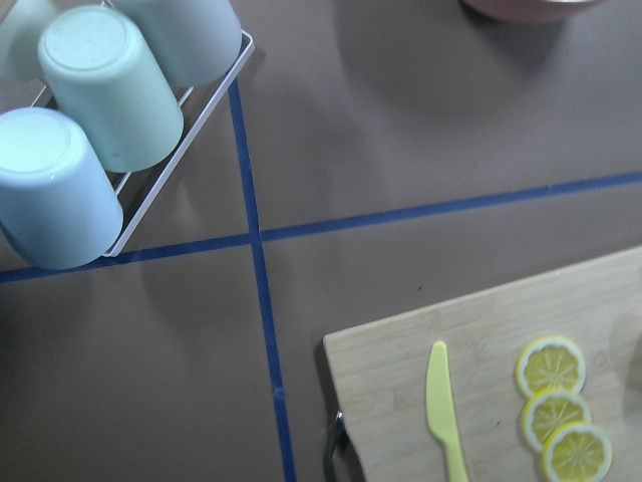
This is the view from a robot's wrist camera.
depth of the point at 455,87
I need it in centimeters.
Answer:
42.7 centimeters
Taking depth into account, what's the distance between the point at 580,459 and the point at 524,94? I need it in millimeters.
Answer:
320 millimeters
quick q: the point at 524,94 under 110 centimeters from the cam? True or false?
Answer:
True
